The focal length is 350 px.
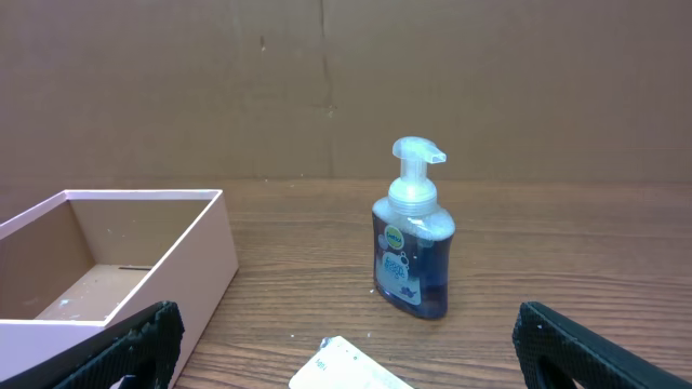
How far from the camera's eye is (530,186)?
58.0cm

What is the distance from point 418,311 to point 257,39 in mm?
460

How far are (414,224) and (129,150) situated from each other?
60.1 centimetres

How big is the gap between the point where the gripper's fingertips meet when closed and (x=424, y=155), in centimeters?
20.7

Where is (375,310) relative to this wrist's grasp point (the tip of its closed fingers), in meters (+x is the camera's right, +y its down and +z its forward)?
(0.033, 0.082, 0.252)

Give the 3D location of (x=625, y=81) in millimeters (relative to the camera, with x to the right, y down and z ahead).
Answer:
(414, -164, 509)

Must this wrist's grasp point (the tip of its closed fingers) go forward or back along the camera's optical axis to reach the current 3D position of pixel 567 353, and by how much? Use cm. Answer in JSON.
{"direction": "back", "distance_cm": 2.3}

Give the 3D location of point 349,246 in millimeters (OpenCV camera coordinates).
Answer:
(9, 69, 449)

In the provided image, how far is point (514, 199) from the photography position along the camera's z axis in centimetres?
54.0

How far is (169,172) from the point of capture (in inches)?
26.61

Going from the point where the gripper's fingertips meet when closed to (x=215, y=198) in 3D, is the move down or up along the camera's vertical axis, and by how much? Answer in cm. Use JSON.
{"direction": "up", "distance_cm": 3.0}

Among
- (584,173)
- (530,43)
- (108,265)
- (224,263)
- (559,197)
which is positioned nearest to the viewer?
(224,263)

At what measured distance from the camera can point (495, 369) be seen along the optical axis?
0.282m

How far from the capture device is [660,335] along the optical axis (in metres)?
0.304

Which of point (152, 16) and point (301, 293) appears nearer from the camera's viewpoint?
point (301, 293)

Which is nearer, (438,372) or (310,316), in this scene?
(438,372)

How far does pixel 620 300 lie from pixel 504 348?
143 millimetres

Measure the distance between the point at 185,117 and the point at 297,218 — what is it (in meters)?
0.292

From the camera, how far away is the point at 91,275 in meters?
0.417

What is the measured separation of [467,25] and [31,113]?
788 mm

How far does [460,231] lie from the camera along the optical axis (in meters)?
0.468

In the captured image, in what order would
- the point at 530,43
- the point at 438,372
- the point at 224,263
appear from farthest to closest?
1. the point at 530,43
2. the point at 224,263
3. the point at 438,372

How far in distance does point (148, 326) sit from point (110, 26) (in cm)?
65.8

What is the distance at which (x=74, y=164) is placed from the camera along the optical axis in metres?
0.695

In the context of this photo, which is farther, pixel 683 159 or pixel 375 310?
pixel 683 159

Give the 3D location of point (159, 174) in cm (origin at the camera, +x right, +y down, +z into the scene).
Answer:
(-35.7, -3.6, 68.1)

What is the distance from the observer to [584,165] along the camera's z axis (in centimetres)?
57.2
